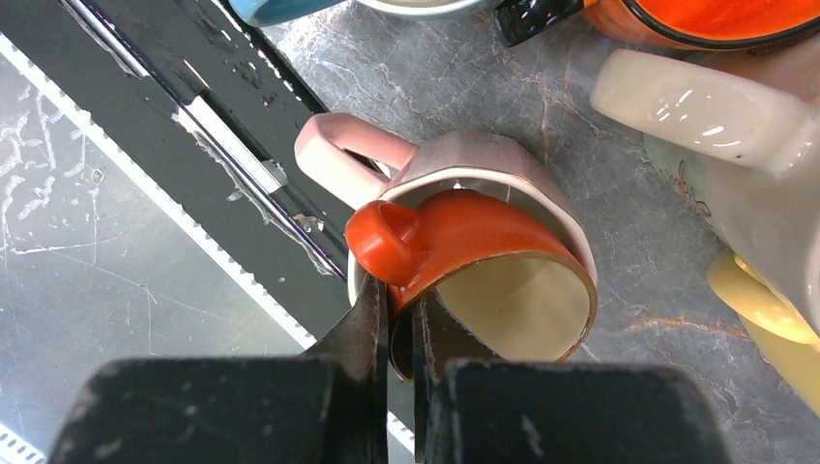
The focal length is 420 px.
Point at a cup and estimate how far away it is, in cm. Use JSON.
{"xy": [462, 246], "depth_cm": 11.3}
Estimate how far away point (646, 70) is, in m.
0.11
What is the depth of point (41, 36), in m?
0.24
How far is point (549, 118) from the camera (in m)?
0.22
